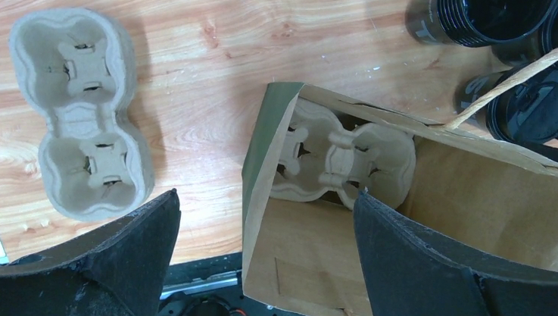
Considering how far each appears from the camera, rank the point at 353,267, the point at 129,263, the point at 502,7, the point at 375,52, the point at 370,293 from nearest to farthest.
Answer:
the point at 129,263, the point at 370,293, the point at 353,267, the point at 502,7, the point at 375,52

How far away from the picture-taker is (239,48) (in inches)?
15.60

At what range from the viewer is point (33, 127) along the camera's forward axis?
38.9 centimetres

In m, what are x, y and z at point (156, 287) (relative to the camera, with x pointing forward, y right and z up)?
(0.114, -0.044, -0.046)

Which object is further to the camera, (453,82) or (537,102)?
(453,82)

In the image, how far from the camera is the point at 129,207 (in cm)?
34.6

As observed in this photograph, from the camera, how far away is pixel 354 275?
0.751 ft

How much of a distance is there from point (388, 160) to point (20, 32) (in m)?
0.41

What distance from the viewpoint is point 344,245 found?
0.909 feet

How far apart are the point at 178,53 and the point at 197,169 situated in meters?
0.14

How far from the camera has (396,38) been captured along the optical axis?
1.359 ft

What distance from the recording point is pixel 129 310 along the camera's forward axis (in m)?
0.09

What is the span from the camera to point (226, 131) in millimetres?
415

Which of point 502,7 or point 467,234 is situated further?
point 502,7

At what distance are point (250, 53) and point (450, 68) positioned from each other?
0.26 m

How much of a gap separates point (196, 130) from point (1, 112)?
234 mm

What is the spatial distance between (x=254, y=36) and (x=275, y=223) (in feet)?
0.77

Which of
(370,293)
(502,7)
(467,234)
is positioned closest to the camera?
(370,293)

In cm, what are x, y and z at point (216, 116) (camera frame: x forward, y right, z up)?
(41.0, -7.8, 5.2)

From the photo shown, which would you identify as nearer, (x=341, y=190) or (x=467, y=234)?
(x=467, y=234)

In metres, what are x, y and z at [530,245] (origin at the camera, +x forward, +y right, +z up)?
(0.247, 0.188, -0.065)

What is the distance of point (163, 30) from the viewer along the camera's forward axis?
1.256 ft

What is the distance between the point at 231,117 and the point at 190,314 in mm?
268
